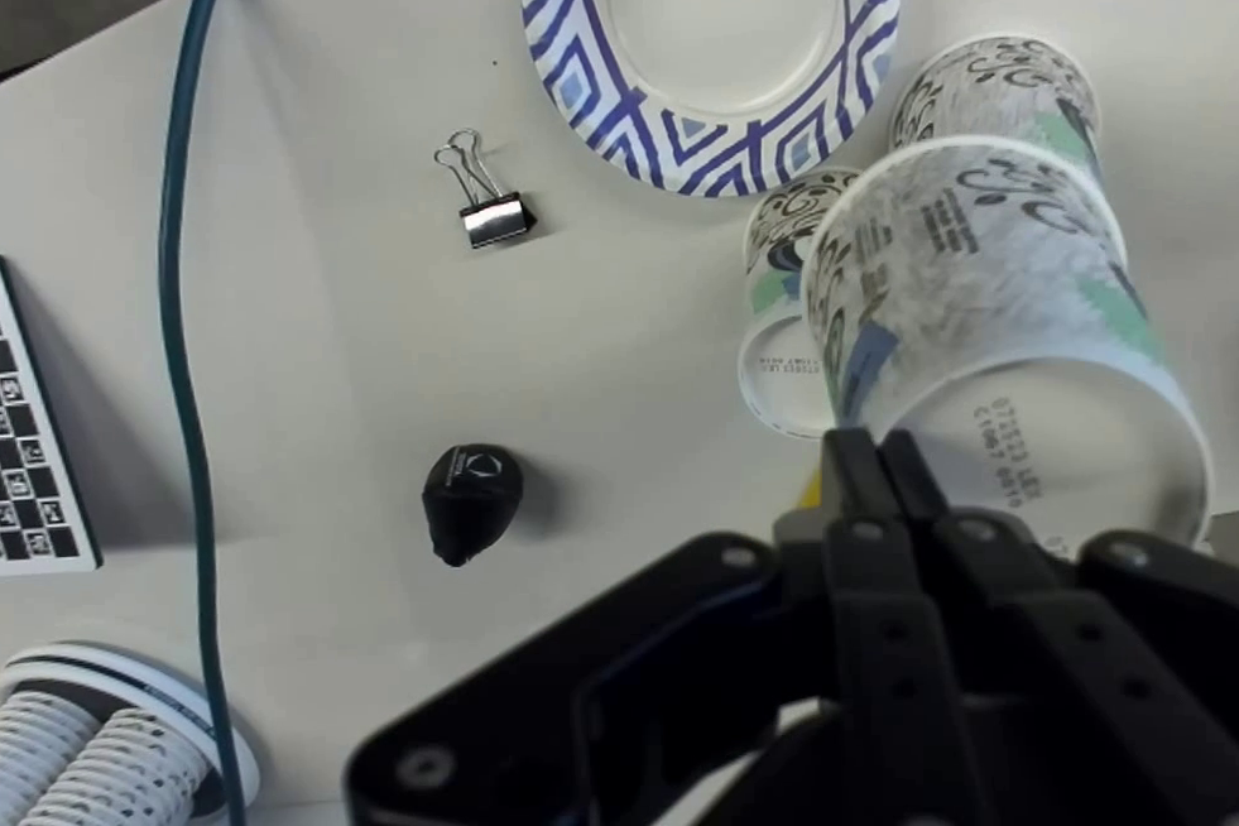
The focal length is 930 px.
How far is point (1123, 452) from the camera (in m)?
0.171
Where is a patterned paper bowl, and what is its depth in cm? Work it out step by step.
Location: (709, 22)
Endpoints: (531, 56), (891, 56)
Apparent size = 891 − 531 = 360 px
True size ≈ 14.8 cm
Distance from the camera = focal length × true size ÷ apparent size = 930 × 14.8 ÷ 360 = 38.2 cm
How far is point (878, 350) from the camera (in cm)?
18.9
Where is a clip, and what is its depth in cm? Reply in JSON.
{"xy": [495, 217], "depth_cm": 46.1}
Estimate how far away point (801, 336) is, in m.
0.360
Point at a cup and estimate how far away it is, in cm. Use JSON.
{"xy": [989, 347], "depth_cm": 16.7}
